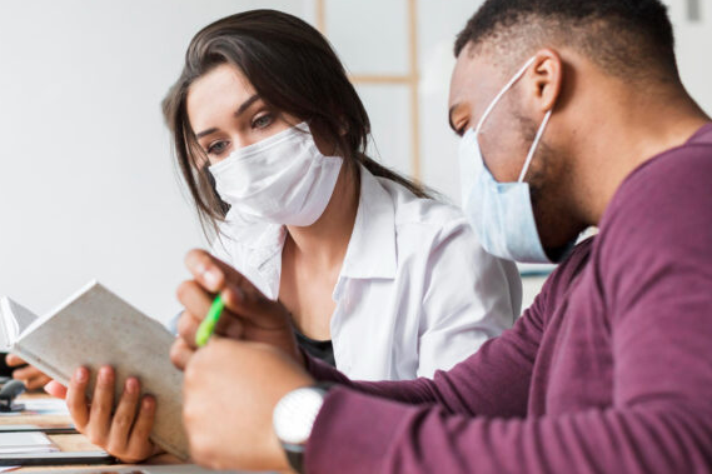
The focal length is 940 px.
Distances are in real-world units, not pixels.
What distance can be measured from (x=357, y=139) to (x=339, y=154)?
3.5 inches

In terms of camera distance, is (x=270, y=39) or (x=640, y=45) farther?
(x=270, y=39)

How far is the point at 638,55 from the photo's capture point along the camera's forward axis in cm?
90

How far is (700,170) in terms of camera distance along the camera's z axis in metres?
0.69

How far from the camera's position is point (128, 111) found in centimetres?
313

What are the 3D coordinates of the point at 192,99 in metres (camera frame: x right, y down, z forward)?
(-0.31, -0.26, 1.77)

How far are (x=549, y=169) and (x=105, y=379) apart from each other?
514mm

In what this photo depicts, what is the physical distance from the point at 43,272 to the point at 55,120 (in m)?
0.50

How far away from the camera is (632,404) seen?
2.09 ft

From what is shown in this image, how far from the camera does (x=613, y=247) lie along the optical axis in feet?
2.40

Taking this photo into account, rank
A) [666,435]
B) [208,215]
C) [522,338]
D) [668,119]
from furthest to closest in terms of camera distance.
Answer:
[208,215] → [522,338] → [668,119] → [666,435]

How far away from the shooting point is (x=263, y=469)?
731 millimetres

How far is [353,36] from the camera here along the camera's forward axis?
675 cm

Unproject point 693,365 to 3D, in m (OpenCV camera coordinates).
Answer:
(0.22, 0.08, 0.61)

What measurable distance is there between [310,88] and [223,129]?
0.58 ft

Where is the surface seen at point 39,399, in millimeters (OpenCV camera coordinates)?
(-681, 350, 2005)

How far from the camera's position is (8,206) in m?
3.04

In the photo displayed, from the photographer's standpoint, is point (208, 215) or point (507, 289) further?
point (208, 215)

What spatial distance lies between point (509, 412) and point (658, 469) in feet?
2.05

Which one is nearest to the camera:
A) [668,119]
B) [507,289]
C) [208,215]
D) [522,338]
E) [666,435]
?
[666,435]

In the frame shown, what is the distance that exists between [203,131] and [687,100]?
1016mm

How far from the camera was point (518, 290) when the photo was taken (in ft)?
5.67

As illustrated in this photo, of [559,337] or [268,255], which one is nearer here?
[559,337]
